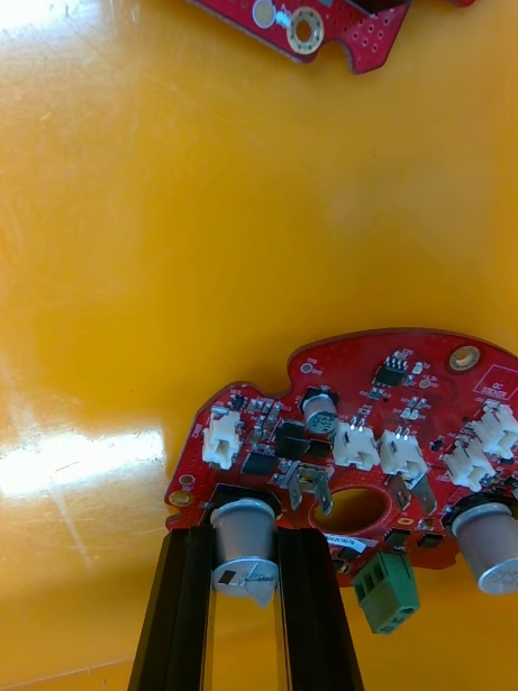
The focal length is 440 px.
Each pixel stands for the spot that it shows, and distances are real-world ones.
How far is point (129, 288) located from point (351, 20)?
0.059 meters

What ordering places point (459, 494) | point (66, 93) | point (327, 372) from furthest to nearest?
point (459, 494), point (327, 372), point (66, 93)

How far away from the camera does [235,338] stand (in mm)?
94

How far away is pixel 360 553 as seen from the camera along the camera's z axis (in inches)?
4.77

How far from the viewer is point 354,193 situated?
0.085 meters

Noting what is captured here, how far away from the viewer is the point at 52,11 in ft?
0.210

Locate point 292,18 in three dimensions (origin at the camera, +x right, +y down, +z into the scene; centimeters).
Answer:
(0.5, -4.9, 6.4)

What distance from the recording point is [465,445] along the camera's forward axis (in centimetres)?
10.2

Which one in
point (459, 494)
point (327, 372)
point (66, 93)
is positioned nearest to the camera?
point (66, 93)

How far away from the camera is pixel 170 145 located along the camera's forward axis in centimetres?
7.5

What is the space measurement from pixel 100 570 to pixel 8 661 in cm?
4.4

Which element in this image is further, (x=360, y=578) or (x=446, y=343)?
(x=360, y=578)

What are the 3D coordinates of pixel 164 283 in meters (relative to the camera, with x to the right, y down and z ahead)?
(-0.019, -0.012, 0.086)

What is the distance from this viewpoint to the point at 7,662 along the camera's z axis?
0.127 m

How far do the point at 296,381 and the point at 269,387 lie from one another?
0.011m

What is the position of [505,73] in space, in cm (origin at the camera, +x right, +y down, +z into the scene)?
(4.5, -5.0, 8.0)

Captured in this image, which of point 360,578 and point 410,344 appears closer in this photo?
point 410,344

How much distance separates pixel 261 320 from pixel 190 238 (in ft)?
0.074

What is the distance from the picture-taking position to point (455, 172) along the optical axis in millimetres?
86

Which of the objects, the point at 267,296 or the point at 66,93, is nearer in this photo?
the point at 66,93

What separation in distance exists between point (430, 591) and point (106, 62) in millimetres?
166

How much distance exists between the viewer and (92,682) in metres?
0.133

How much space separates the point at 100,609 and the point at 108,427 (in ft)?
0.205
